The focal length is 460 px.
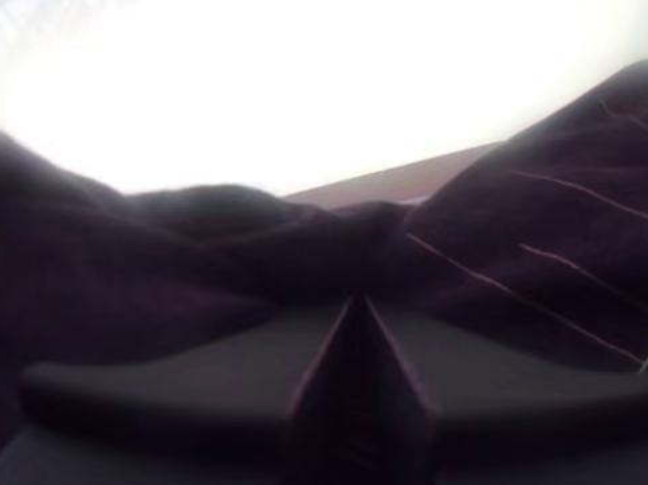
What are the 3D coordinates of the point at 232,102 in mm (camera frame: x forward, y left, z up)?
(366, 77, 115)

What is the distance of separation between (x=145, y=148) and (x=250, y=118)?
0.332 ft

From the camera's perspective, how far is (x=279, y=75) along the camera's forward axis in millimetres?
353

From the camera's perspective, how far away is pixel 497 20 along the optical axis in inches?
13.28

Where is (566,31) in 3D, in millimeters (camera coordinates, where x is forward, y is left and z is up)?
(354, -226, 194)

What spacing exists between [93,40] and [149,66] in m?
0.05

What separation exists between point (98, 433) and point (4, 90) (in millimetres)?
391

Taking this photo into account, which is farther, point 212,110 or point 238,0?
point 212,110

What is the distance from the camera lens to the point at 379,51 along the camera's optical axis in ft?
1.15

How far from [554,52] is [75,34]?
422mm

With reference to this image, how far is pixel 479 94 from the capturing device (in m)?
0.41

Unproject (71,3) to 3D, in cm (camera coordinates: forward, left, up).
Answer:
(26.2, 18.6, 16.4)

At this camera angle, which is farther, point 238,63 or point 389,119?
point 389,119

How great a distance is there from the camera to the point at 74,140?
14.43 inches

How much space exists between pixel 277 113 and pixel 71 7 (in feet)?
0.65

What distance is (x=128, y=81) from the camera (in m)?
0.33

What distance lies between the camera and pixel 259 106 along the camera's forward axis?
376 millimetres

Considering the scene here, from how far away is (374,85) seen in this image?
1.244ft

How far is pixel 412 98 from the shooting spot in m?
0.40

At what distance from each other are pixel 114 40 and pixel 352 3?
18.3 centimetres
